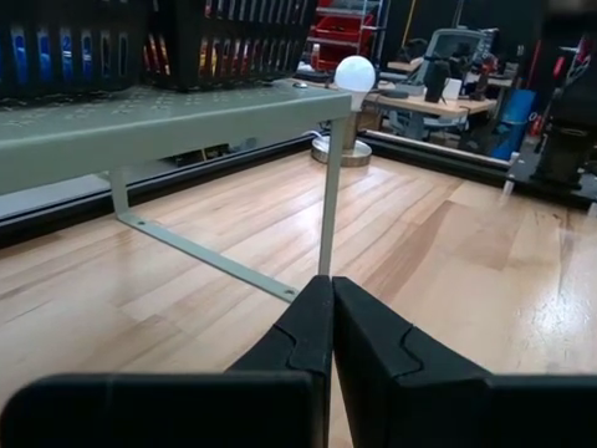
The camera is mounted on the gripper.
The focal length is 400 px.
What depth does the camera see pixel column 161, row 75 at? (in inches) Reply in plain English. The depth of pixel column 161, row 75 is 7.1in.
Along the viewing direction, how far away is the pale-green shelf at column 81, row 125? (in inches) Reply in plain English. In this image, the depth of the pale-green shelf at column 81, row 125 is roughly 4.4in.
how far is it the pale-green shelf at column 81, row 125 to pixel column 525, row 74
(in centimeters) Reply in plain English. The pale-green shelf at column 81, row 125 and pixel column 525, row 74 are 402.2cm apart.
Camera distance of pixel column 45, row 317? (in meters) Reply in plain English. Pixel column 45, row 317 has a depth from the camera of 0.258m.
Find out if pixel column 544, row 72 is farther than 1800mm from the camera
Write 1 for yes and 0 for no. 1
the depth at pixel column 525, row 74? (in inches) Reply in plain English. In this image, the depth of pixel column 525, row 74 is roughly 133.5in.
